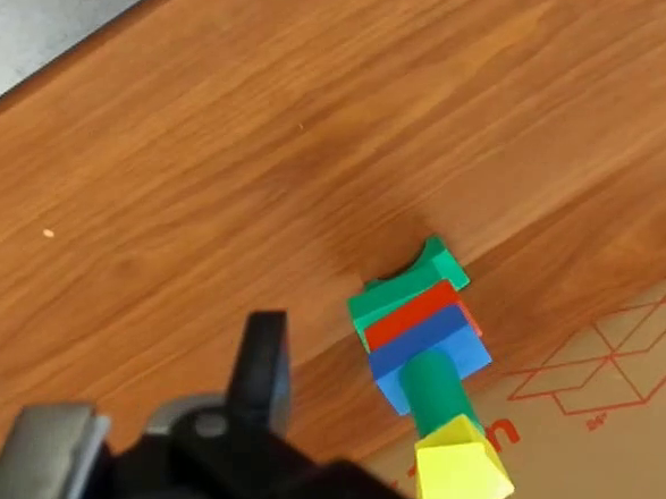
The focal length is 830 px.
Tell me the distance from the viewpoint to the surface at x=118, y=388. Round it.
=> About 57 centimeters from the camera.
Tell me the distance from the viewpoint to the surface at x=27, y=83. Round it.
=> About 49 centimeters from the camera.
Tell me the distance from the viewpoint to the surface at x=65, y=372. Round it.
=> About 56 centimeters from the camera.
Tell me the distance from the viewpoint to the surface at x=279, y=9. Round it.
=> About 48 centimeters from the camera.
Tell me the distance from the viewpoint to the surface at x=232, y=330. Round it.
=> About 56 centimeters from the camera.
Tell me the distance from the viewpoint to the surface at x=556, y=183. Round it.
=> About 55 centimeters from the camera.
